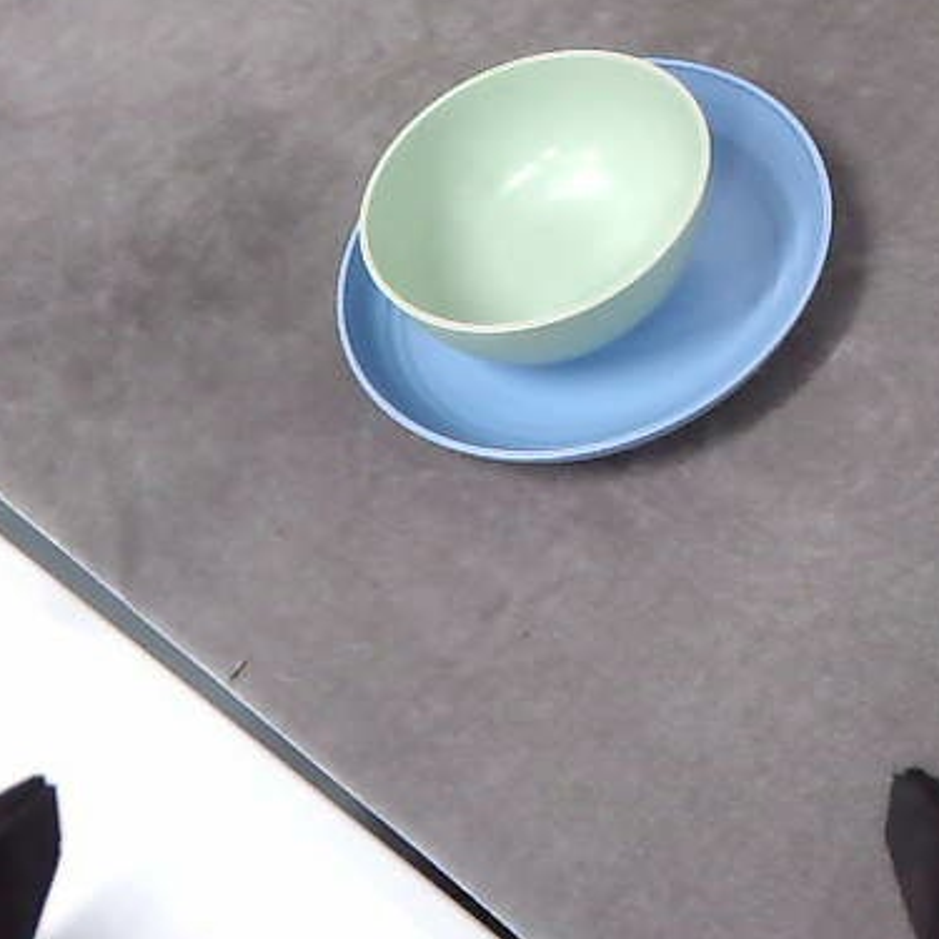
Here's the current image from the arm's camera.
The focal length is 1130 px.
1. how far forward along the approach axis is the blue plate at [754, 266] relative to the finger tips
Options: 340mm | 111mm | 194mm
340mm
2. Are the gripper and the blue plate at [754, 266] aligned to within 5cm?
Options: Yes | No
No
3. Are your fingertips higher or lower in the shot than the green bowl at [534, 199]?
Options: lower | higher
lower
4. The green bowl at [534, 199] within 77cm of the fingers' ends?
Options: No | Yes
Yes
